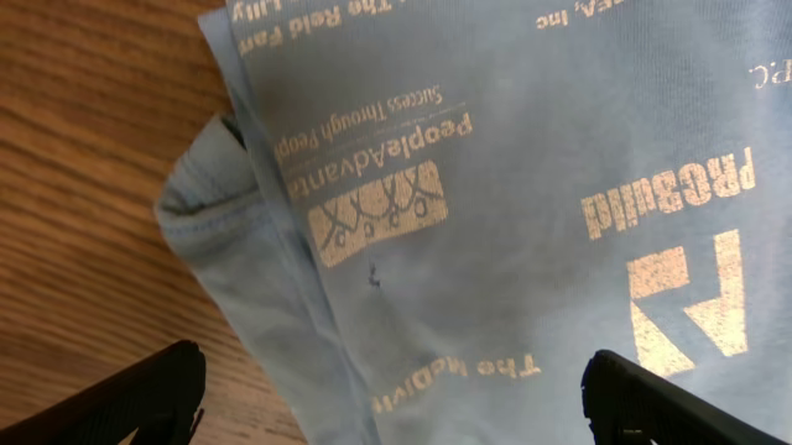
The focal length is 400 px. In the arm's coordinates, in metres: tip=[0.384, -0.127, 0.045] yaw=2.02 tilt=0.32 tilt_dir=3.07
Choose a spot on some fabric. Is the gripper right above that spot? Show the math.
Fabric: at (517, 160)
Where the gripper would land: (378, 312)
Gap right in the picture ≈ 0.042 m
Gap up in the picture ≈ 0.048 m
Picture right, in the arm's axes = (cos(yaw), sin(yaw)) = (cos(2.02), sin(2.02)) = (-0.434, 0.901)
Picture up, in the arm's axes = (-sin(yaw), cos(yaw)) = (-0.901, -0.434)
Move = gap right × picture right + gap up × picture up = 0.042 × (-0.434, 0.901) + 0.048 × (-0.901, -0.434) = (-0.061, 0.017) m
Goal = tip + move = (0.384, -0.127) + (-0.061, 0.017) = (0.323, -0.110) m
Distance to move = √((-0.061)² + 0.017²) = 0.063 m
Lined up (within 0.02 m)? 0.063 ≥ 0.02, so no
